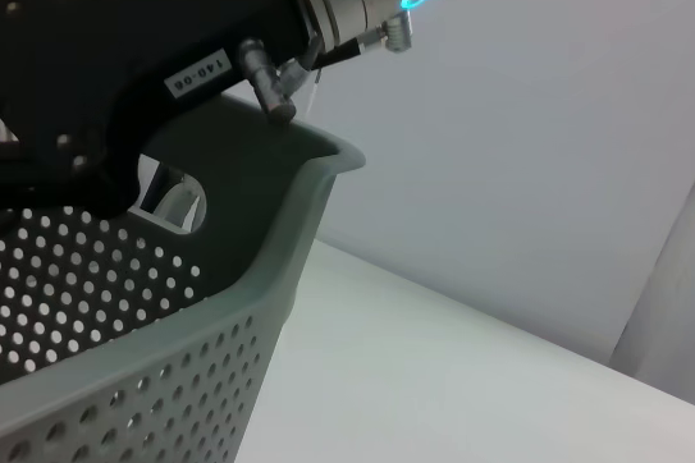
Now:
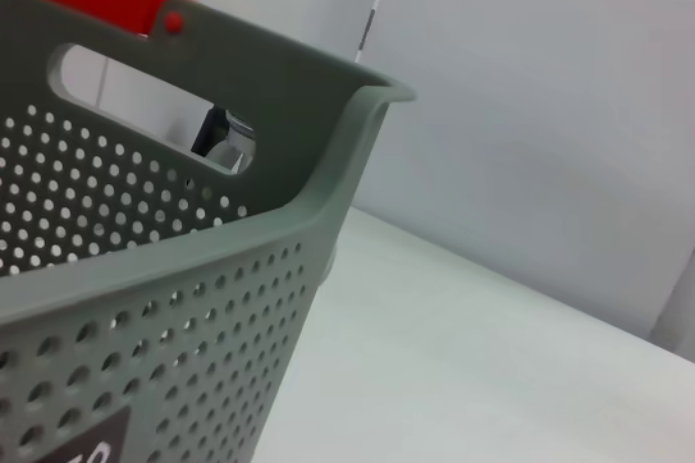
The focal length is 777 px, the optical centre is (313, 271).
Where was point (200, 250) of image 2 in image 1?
[141, 349]
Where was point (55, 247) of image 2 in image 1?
[5, 309]
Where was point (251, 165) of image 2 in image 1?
[203, 226]
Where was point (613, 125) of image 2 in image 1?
[567, 154]
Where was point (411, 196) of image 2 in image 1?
[372, 226]
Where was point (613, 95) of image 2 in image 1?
[566, 124]
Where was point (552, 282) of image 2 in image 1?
[513, 308]
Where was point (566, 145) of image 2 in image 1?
[522, 174]
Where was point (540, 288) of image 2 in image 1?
[503, 315]
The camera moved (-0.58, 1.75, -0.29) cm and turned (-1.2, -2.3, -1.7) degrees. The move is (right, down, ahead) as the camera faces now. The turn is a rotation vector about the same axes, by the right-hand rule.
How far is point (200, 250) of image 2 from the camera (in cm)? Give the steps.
In image 1: (141, 349)
Lens distortion: small
Without the rotation = (141, 349) rotated by (1.2, 2.3, 1.7) degrees = (172, 327)
Disparity in y = 327 - 250 = 77 px
Pixels from centre = 327 - 271 = 56 px
Depth = (focal length * move down - pixels from centre * move ahead) / disparity = (777 * 1.75 - 56 * (-0.29)) / 77 = (1359.75 - (-16.24)) / 77 = 1375.99 / 77 = 17.9 cm
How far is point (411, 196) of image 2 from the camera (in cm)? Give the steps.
In image 1: (372, 226)
Lens distortion: small
Without the rotation = (372, 226) rotated by (1.2, 2.3, 1.7) degrees = (405, 212)
Disparity in y = 212 - 196 = 16 px
Pixels from centre = 212 - 271 = -59 px
Depth = (focal length * move down - pixels from centre * move ahead) / disparity = (777 * 1.75 - (-59) * (-0.29)) / 16 = (1359.75 - 17.11) / 16 = 1342.64 / 16 = 83.9 cm
